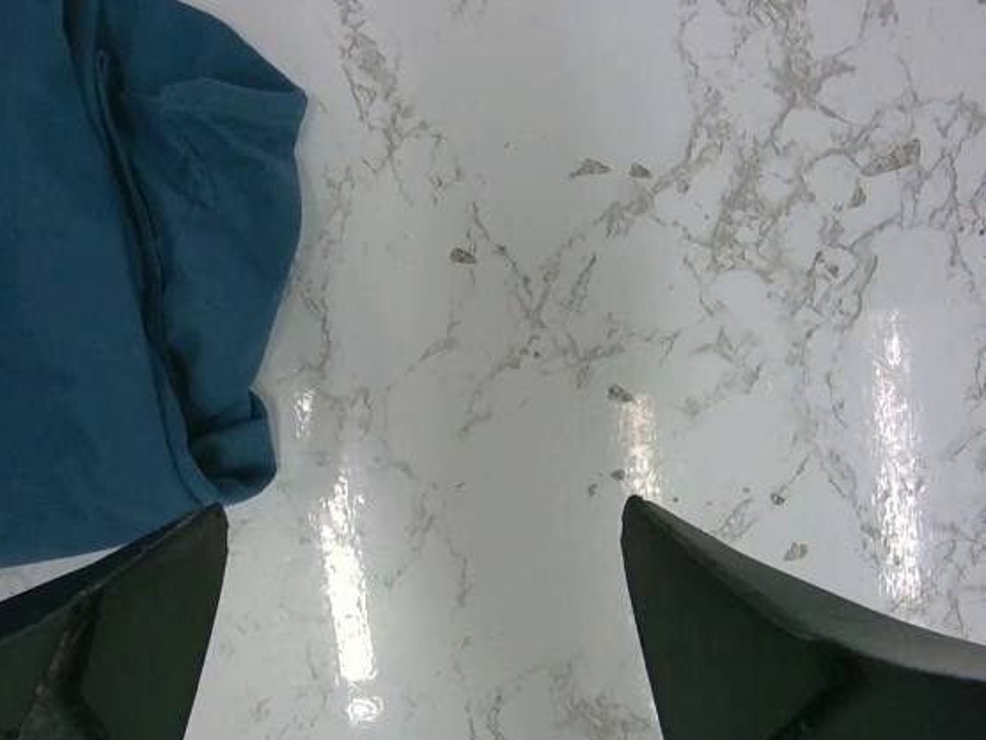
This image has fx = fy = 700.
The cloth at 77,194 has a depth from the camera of 23.0 cm.
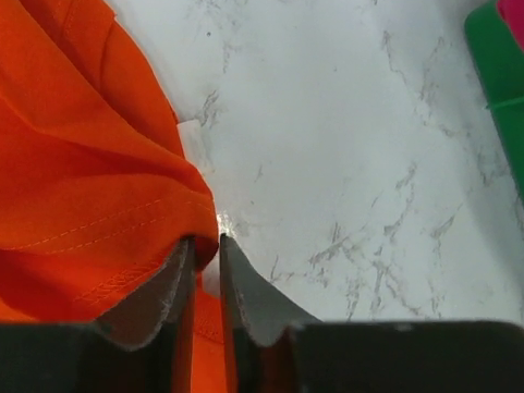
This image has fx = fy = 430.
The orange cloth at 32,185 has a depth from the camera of 17.1 cm.
